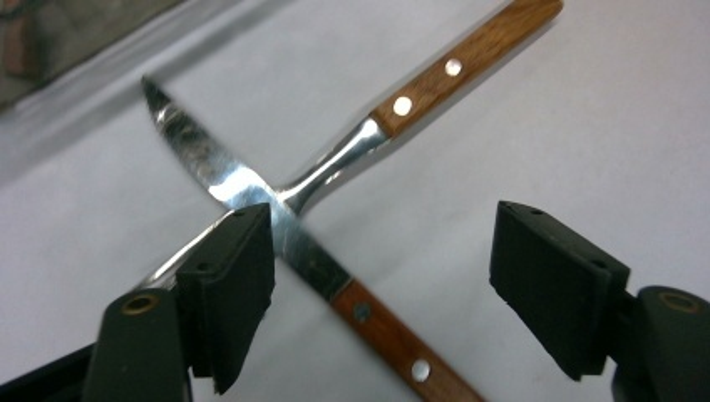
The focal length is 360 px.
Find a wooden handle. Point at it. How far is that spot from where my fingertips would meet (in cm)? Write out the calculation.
Where the fingertips would meet: at (385, 225), depth ≈ 11.4 cm
Wooden handle: at (486, 46), depth ≈ 14.2 cm
Forward = object depth - fingertip depth = 14.2 - 11.4 = 2.8 cm
Right of the fingertips ≈ 4.2 cm
Down from the fingertips ≈ -6.8 cm
Straight-line distance = √(forward² + right² + down²) = √(2.8² + 4.2² + (-6.8)²) = 8.5 cm
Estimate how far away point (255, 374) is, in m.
0.123
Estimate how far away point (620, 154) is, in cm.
14.9
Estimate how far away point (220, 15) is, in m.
0.148
